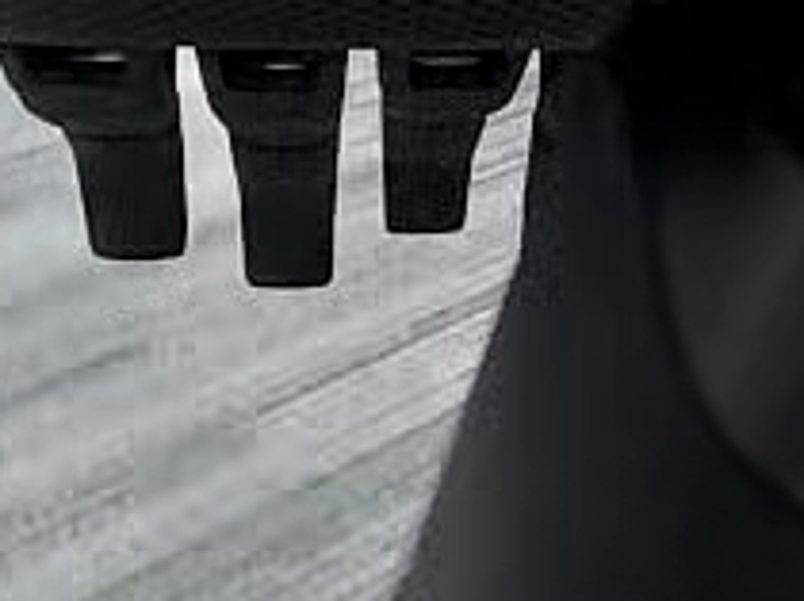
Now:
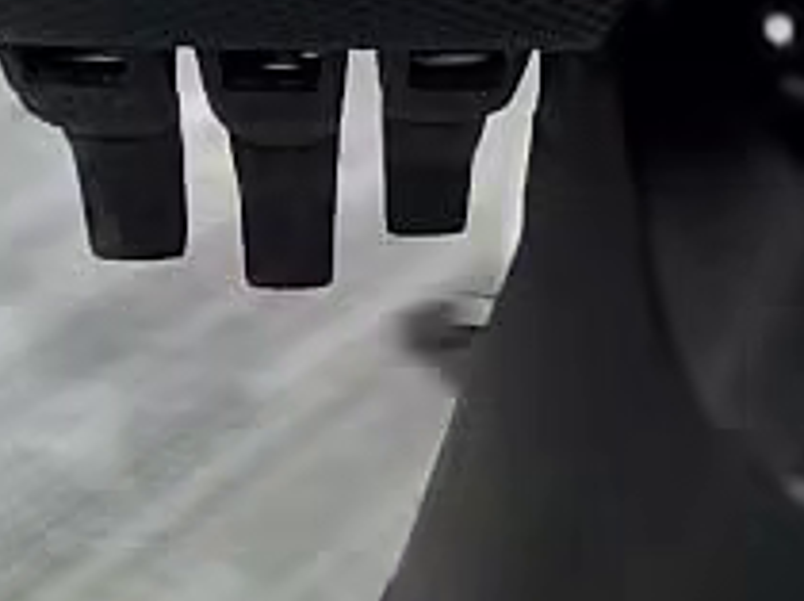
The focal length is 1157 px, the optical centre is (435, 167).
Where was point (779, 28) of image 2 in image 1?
moved
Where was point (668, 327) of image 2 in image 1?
on the gripper
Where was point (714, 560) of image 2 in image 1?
on the gripper
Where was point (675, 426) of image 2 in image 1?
on the gripper
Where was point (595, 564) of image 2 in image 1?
on the gripper
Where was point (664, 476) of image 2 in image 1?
on the gripper
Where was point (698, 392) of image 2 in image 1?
on the gripper
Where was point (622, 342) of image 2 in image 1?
on the gripper
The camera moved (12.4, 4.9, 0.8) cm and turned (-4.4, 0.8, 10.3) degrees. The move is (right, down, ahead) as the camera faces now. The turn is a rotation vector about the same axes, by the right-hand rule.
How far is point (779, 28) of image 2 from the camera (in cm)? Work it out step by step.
Match in image 1: it moved, so can't triangulate
Depth ≈ 7.1 cm
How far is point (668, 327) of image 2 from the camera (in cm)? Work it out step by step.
Match in image 1: it moves with the camera, so can't triangulate
Depth ≈ 7.6 cm
